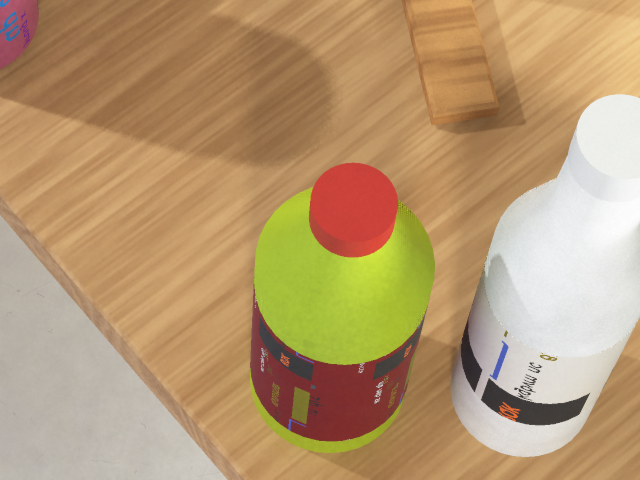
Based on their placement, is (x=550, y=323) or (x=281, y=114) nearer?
(x=550, y=323)

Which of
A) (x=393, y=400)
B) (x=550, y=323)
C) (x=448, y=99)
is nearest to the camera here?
(x=550, y=323)

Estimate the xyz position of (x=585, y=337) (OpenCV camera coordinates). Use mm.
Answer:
(94, 34, 703)

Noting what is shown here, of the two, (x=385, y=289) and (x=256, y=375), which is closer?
(x=385, y=289)

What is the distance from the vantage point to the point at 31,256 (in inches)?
73.03

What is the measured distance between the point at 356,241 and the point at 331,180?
0.024 meters

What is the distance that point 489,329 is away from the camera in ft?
2.425

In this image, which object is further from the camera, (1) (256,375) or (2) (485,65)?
(2) (485,65)

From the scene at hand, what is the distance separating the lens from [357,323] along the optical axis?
0.707m

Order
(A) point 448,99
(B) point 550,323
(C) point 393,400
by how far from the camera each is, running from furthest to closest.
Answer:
(A) point 448,99 > (C) point 393,400 > (B) point 550,323

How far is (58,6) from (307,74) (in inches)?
4.63

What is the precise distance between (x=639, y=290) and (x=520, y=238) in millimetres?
46

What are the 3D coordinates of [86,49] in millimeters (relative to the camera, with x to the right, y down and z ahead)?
(-105, -86, 895)

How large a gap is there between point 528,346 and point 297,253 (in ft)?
0.302

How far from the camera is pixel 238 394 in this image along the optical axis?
0.831m

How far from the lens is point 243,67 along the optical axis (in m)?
0.895

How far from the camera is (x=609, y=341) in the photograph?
2.346ft

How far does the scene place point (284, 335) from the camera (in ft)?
2.376

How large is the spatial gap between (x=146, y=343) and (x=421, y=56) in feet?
0.589

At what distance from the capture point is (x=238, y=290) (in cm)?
85.0

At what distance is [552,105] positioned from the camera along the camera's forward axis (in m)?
0.894

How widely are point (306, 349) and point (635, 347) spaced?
18.7 centimetres

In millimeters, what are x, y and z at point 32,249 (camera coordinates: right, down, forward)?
(-127, 4, 879)
